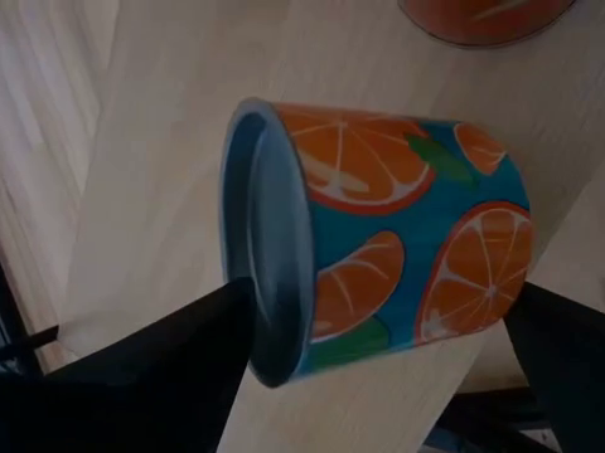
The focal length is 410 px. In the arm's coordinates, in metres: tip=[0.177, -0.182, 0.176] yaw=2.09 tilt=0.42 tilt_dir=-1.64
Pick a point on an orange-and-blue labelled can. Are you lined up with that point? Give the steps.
Orange-and-blue labelled can: at (385, 239)
Where the gripper would land: (388, 301)
Error right in the image ≈ 0.007 m
Error up in the image ≈ 0.021 m
Image right, in the arm's axes = (cos(yaw), sin(yaw)) = (cos(2.09), sin(2.09)) = (-0.496, 0.868)
Image up, in the arm's axes = (-sin(yaw), cos(yaw)) = (-0.868, -0.496)
Move = error right × image right + error up × image up = 0.007 × (-0.496, 0.868) + 0.021 × (-0.868, -0.496) = (-0.022, -0.004) m
Goal = tip + move = (0.177, -0.182) + (-0.022, -0.004) = (0.155, -0.186) m
Distance to move = √((-0.022)² + (-0.004)²) = 0.022 m
Lined up (within 0.02 m)? 0.022 ≥ 0.02, so no
